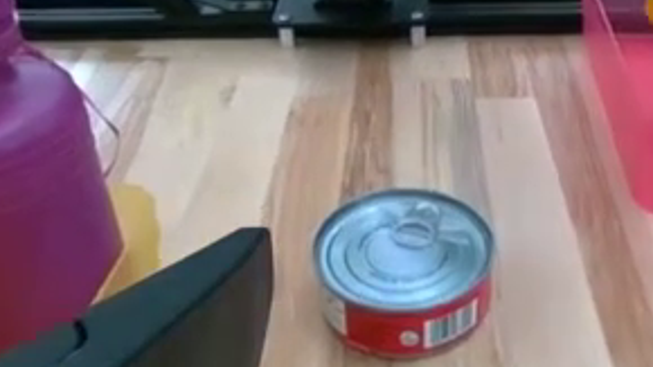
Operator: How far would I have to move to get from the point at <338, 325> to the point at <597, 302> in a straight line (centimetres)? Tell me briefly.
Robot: The point at <338, 325> and the point at <597, 302> are 12.7 centimetres apart.
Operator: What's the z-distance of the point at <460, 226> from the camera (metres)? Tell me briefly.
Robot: Along the camera's viewing axis, the point at <460, 226> is 0.355 metres out.
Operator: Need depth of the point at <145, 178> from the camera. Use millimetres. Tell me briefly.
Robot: In camera coordinates, the point at <145, 178> has a depth of 468 millimetres.
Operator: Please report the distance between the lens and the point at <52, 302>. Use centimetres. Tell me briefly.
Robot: From where the picture was taken, the point at <52, 302> is about 29.8 centimetres away.
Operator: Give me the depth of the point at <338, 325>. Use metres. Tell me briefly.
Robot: The depth of the point at <338, 325> is 0.337 metres.
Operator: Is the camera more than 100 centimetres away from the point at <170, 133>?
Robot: No.
